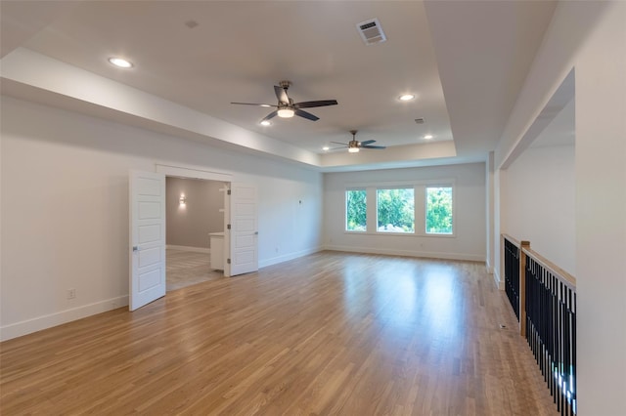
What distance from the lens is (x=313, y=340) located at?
10.7 feet

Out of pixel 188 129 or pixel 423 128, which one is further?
pixel 423 128

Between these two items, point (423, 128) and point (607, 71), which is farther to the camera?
point (423, 128)

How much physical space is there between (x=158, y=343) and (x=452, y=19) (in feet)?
13.0

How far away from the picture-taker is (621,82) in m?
1.06

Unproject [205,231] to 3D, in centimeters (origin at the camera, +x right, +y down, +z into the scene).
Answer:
(-366, 82, 1000)

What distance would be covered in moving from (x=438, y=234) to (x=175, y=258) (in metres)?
7.85

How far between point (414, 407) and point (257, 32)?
338 centimetres

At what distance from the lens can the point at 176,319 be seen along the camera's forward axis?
3.88m

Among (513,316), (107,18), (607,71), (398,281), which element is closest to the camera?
(607,71)

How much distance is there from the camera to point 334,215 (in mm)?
10297

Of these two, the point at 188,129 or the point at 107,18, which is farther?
the point at 188,129

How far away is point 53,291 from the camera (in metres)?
3.71

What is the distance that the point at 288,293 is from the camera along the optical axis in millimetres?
5102

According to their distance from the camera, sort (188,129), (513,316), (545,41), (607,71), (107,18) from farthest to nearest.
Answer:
(188,129) > (513,316) > (107,18) > (545,41) > (607,71)

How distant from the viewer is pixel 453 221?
27.7 feet

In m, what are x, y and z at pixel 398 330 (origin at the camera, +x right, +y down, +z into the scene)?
(1.03, 1.48, 3.54)

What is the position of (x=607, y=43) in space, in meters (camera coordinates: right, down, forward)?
(1.17, -0.65, 1.16)

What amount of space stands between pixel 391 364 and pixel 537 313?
1.53 m

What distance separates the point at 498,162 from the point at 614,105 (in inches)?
192

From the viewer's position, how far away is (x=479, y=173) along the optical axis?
812cm

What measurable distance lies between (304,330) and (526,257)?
108 inches

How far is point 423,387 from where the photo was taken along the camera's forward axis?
2404mm
